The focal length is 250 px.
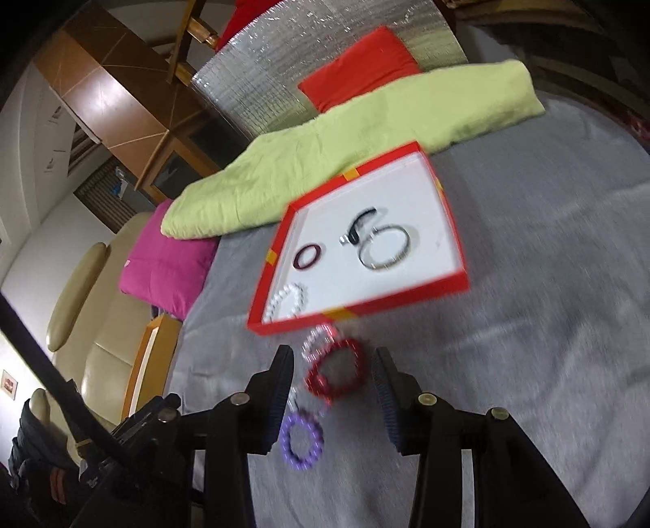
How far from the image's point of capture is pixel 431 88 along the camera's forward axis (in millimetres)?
304

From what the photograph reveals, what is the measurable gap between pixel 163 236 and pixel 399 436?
769mm

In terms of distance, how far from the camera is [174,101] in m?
0.714

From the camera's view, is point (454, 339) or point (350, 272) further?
point (350, 272)

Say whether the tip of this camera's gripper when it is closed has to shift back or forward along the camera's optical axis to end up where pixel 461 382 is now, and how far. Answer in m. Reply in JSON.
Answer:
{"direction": "forward", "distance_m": 0.027}

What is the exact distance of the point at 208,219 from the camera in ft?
1.681

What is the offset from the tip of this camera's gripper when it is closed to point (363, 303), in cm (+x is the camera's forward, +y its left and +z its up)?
(9.4, -3.0, 2.1)

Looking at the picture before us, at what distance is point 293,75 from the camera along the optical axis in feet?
2.261

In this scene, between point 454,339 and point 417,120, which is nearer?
point 454,339

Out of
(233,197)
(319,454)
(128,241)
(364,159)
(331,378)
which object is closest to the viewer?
(319,454)

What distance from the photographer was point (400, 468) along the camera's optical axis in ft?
0.473

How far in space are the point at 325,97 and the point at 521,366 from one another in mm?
951

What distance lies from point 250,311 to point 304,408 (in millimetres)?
155

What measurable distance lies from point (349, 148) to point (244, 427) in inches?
17.18

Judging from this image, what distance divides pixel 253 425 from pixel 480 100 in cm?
45.8

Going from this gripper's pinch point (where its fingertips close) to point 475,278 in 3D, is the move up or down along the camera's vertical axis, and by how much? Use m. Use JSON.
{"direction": "up", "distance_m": 0.043}

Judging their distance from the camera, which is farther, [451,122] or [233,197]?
[233,197]

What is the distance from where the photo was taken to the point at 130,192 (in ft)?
10.066

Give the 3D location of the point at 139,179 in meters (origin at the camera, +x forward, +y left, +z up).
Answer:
(0.860, 0.911, 0.514)

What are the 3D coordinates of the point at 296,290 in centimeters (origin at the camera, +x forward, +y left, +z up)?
(32.0, 4.2, -0.5)

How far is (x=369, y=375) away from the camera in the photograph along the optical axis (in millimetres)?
207

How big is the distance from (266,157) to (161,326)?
19.66 inches

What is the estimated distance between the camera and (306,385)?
23.9 cm

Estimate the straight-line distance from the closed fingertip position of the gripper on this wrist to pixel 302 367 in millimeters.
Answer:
142

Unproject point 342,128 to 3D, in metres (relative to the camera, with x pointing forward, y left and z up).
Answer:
(0.402, -0.024, 0.296)

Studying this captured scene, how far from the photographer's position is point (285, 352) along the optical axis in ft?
0.385

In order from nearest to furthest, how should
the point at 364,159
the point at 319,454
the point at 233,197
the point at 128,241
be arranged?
1. the point at 319,454
2. the point at 364,159
3. the point at 233,197
4. the point at 128,241
